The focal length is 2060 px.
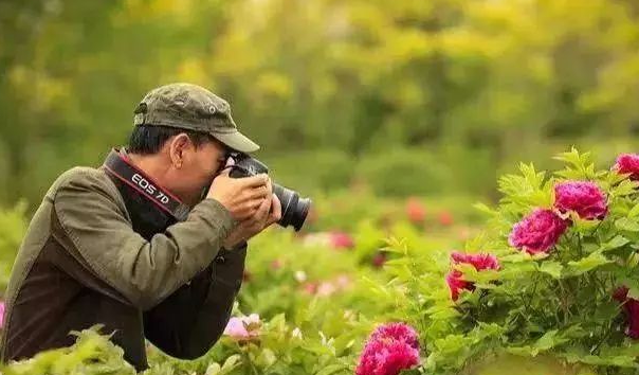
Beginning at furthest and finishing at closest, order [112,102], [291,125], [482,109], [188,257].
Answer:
1. [291,125]
2. [482,109]
3. [112,102]
4. [188,257]

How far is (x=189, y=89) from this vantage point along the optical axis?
6.00 meters

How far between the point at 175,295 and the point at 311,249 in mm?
5888

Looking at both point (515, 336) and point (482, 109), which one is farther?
point (482, 109)

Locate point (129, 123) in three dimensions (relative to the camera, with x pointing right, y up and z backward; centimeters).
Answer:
(-258, 87, -2801)

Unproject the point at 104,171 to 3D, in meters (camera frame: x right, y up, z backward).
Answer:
(-0.63, 0.05, -6.01)

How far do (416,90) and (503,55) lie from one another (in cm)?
462

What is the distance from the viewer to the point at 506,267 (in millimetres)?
5762

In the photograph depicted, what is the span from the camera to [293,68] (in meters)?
49.6

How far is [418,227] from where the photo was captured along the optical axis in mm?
22782

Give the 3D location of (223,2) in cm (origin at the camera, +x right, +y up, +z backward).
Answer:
(-143, 275, -3067)

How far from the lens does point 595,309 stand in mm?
5984

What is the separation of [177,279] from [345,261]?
24.2 ft

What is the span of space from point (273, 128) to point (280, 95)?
6.35 m

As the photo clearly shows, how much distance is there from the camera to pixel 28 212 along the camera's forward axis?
25.6 meters

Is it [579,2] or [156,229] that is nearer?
[156,229]

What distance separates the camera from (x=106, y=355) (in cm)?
520

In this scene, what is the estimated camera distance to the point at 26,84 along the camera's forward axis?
91.5 feet

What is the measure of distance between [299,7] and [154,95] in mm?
43065

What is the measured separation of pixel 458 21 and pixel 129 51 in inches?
757

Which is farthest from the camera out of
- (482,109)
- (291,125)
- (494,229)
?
(291,125)

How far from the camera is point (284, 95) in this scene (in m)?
45.0

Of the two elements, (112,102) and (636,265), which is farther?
(112,102)
